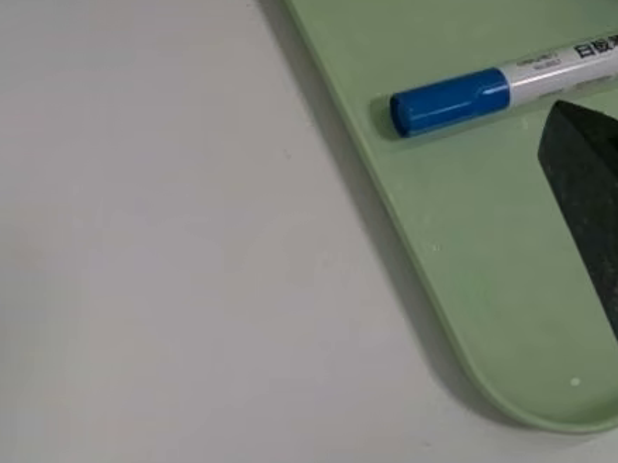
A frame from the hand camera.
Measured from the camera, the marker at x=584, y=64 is 0.33 meters away.
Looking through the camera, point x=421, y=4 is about 0.35 meters away.
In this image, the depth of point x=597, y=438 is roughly 0.32 meters.
